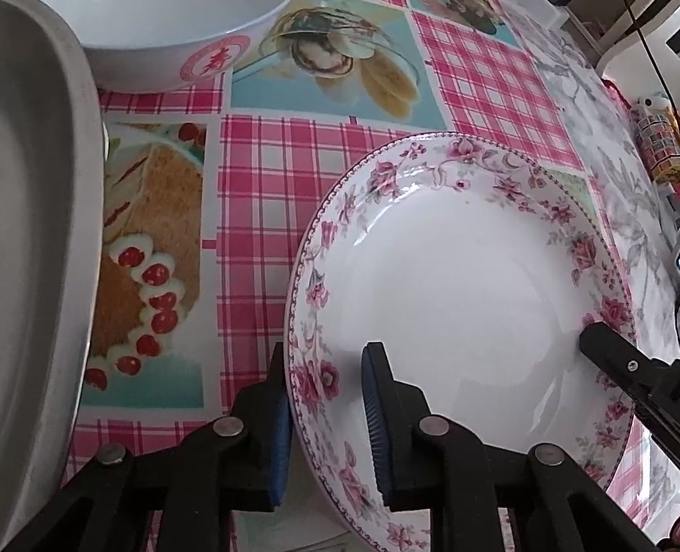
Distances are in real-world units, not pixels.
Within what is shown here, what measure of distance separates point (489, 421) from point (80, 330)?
0.481 ft

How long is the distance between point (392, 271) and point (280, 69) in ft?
0.376

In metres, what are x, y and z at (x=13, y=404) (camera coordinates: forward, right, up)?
(0.071, -0.087, -0.036)

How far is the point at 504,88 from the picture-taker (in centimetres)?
23.0

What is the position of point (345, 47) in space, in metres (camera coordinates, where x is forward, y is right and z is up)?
(0.189, 0.004, 0.129)

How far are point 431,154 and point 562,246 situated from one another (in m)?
0.087

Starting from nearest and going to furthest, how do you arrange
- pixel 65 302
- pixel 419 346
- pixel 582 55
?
pixel 65 302
pixel 419 346
pixel 582 55

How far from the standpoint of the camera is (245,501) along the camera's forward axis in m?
0.065

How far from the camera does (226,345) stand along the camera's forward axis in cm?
12.4

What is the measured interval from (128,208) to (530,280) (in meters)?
0.178

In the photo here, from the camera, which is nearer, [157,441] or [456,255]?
[157,441]

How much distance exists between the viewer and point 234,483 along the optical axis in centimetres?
6.5

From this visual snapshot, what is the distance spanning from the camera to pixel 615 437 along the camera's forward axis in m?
0.131

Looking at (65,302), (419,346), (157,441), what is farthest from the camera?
(419,346)

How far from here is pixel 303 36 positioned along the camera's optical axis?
183 mm

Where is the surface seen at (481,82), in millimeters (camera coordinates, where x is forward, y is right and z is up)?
(222, 97, 129)

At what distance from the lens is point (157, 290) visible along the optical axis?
122mm

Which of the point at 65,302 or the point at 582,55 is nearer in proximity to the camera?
the point at 65,302

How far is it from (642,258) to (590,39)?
352 millimetres

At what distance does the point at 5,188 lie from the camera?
0.269 feet

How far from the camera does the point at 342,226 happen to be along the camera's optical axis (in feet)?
0.455

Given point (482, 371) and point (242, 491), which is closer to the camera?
point (242, 491)

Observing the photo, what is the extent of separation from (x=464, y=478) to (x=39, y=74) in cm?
15.2
